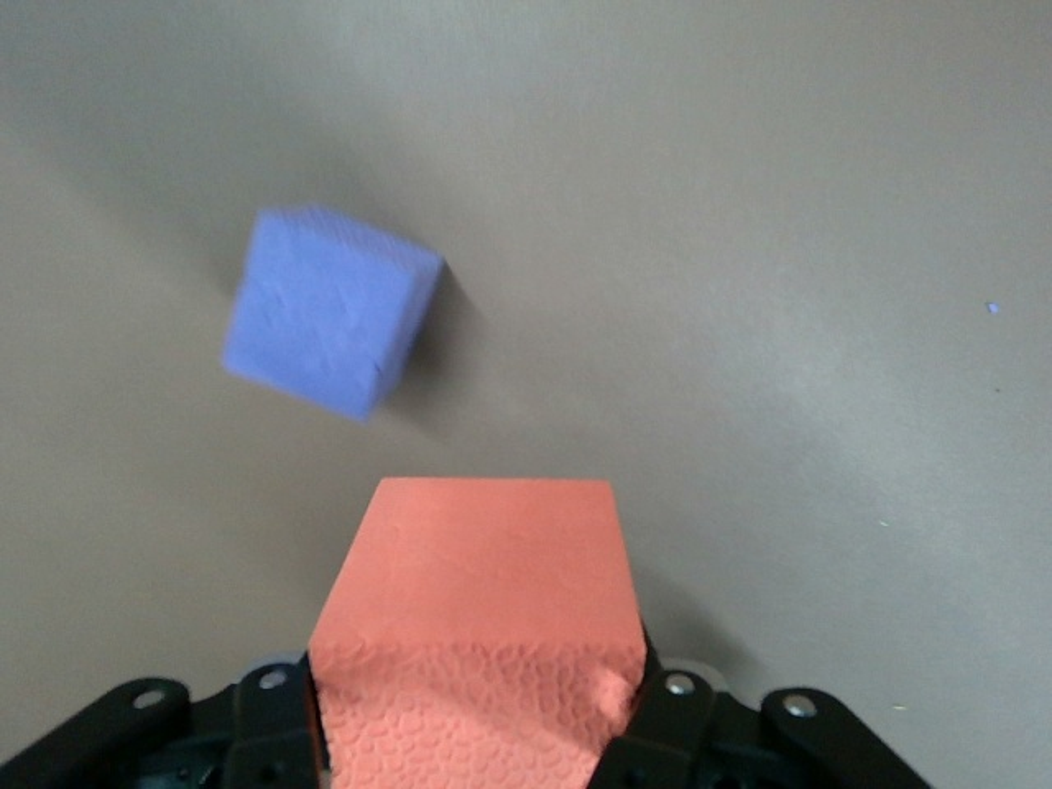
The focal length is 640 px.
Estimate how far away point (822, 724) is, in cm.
10.1
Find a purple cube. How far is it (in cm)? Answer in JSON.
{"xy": [334, 295], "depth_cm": 23.2}
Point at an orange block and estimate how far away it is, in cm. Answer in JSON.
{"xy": [480, 650], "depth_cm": 11.6}
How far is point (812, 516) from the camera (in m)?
0.32
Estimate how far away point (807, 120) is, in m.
0.26
